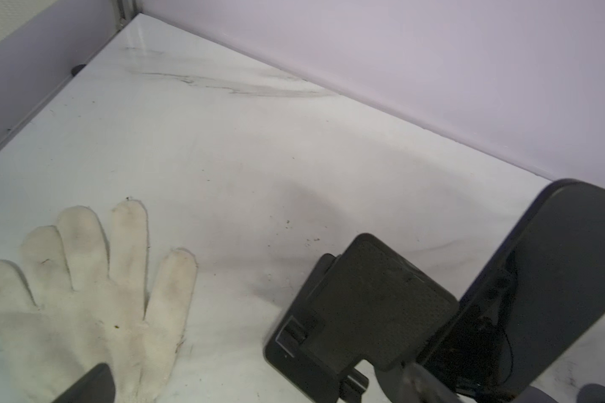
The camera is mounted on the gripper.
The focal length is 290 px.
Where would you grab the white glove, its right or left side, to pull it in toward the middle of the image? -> Right
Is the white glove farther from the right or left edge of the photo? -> Right
